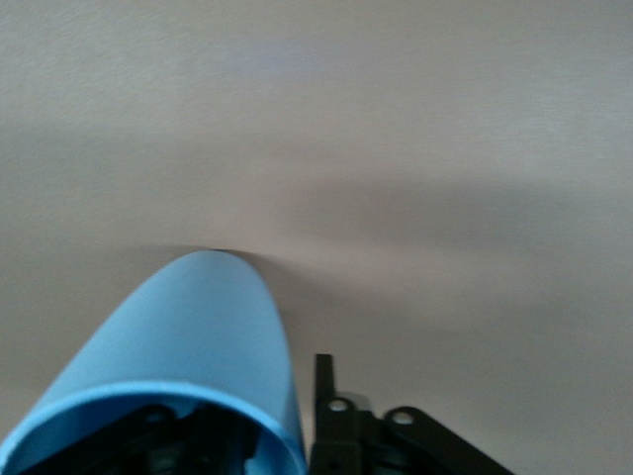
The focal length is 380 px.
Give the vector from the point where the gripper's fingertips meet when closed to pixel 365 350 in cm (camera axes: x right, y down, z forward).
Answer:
(3.6, 0.0, 4.1)

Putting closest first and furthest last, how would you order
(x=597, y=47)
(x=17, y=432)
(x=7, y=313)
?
(x=17, y=432)
(x=597, y=47)
(x=7, y=313)

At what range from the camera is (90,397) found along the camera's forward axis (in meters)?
0.095

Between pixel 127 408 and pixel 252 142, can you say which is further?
pixel 252 142

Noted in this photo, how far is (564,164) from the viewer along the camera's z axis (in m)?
0.181

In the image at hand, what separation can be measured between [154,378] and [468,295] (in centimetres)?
15.7

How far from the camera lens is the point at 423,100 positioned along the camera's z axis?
0.173 meters

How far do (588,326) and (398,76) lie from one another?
0.542ft

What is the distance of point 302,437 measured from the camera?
120 millimetres

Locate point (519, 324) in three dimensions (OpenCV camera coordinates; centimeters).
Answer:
(10.7, 4.5, 20.2)

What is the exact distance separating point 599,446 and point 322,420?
211 millimetres

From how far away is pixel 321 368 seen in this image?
145mm

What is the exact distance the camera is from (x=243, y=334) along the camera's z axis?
5.00 inches

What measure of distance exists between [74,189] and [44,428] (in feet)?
0.362

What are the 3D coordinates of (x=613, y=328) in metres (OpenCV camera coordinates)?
(0.158, 0.048, 0.204)

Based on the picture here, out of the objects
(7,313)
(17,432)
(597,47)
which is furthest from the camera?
(7,313)

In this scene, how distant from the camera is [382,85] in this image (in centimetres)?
17.1

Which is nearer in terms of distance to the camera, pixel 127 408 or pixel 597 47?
pixel 127 408

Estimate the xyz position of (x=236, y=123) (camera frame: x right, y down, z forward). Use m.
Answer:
(-0.037, -0.053, 0.174)

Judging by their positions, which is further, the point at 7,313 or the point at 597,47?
the point at 7,313

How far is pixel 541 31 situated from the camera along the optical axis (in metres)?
0.166

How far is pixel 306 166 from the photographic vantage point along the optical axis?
180 millimetres

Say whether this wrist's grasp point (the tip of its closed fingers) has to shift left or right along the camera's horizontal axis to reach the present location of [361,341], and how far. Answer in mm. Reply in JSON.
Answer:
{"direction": "right", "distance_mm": 33}

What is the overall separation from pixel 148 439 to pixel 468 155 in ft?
0.550

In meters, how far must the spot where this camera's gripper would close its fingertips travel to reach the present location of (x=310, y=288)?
0.047

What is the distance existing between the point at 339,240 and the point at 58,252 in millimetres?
140

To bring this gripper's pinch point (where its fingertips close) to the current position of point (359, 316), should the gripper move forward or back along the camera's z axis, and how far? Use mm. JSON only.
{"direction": "forward", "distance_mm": 36}
